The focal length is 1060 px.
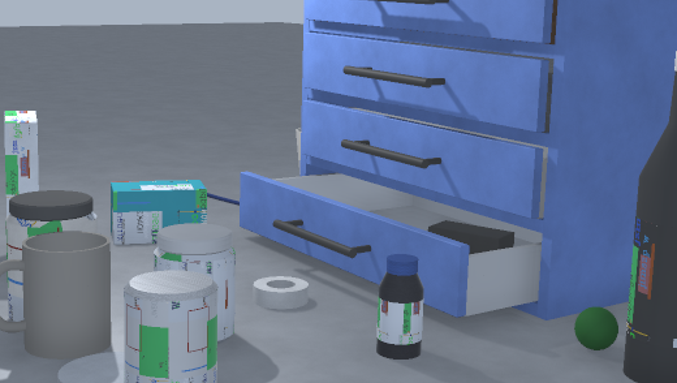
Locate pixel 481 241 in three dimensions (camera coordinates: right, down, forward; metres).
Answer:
(0.176, 0.062, 1.308)

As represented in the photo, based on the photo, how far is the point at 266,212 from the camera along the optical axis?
1.385 metres

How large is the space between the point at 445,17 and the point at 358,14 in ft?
0.559

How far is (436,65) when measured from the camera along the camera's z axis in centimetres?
122.7

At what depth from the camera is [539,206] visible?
1.128 metres

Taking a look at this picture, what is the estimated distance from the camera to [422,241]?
1122 mm

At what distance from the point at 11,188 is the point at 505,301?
22.51 inches

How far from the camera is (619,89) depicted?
1.135 meters

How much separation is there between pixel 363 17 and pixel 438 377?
0.538 m

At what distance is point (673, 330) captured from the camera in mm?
938

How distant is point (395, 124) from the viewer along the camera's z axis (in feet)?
4.273

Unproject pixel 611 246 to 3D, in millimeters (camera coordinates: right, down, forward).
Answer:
(304, 62, 1175)

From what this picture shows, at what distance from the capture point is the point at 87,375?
941mm

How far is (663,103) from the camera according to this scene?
1182 mm

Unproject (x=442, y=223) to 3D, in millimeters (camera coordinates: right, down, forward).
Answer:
(133, 41, 1365)
